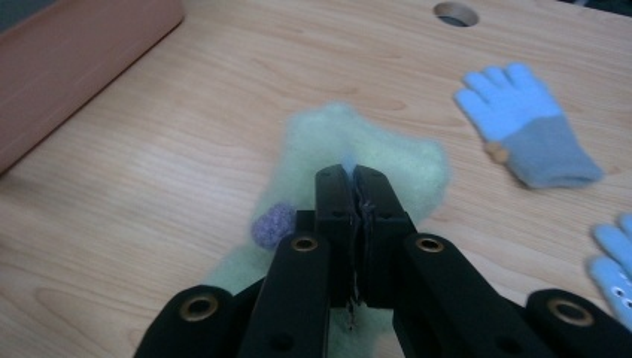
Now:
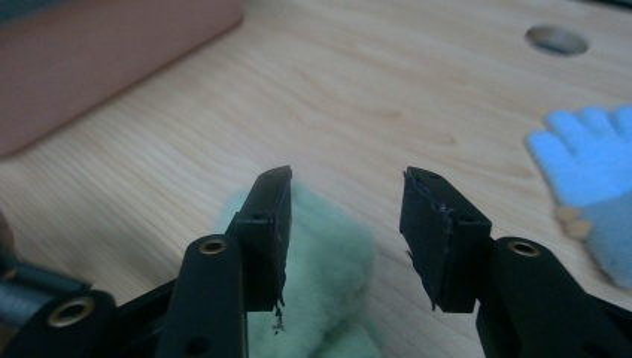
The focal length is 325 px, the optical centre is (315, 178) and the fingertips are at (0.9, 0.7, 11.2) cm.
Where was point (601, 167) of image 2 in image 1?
[507, 110]
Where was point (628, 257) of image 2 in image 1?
[534, 167]
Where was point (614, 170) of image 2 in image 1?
[515, 111]
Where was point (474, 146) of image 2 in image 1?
[420, 108]
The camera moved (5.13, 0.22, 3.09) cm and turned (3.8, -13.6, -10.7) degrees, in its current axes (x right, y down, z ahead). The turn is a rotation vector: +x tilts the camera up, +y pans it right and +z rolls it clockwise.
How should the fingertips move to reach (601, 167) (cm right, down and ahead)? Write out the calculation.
In image 1: (507, 110)
Lens distortion: small
Without the rotation = (507, 110) rotated by (-3.8, 13.6, 10.7) degrees = (638, 173)
Parallax in x = 638 - 601 = 37 px
Pixels from centre = 638 - 315 = 323 px
Depth = (focal length × move right - pixels from centre × move ahead) / parallax = (325 × 5.13 - 323 × 3.09) / 37 = (1667.25 - 998.07) / 37 = 669.18 / 37 = 18.1 cm
Right of the camera ≈ 16.1 cm
Down from the camera ≈ -0.6 cm
From the fingertips = (right, down, depth) - fingertips = (16.1, -0.6, 18.1) - (0.9, 0.7, 11.2) = (15.2, -1.3, 6.9) cm
Between the fingers? no
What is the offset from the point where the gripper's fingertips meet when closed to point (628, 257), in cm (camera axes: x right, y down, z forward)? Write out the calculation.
In image 1: (534, 167)
Lens distortion: small
Without the rotation = (534, 167) rotated by (-3.8, 13.6, 10.7) degrees = (667, 247)
Parallax in x = 667 - 628 = 39 px
Pixels from centre = 667 - 315 = 352 px
Depth = (focal length × move right - pixels from centre × move ahead) / parallax = (325 × 5.13 - 352 × 3.09) / 39 = (1667.25 - 1087.68) / 39 = 579.57 / 39 = 14.9 cm
Right of the camera = (x - centre x) × depth / focal length = (628 - 315) × 14.9 / 325 = 14.3 cm
Down from the camera = (y - centre y) × depth / focal length = (257 - 178) × 14.9 / 325 = 3.6 cm
From the fingertips = (right, down, depth) - fingertips = (14.3, 3.6, 14.9) - (0.9, 0.7, 11.2) = (13.4, 2.9, 3.7) cm
Between the fingers? no
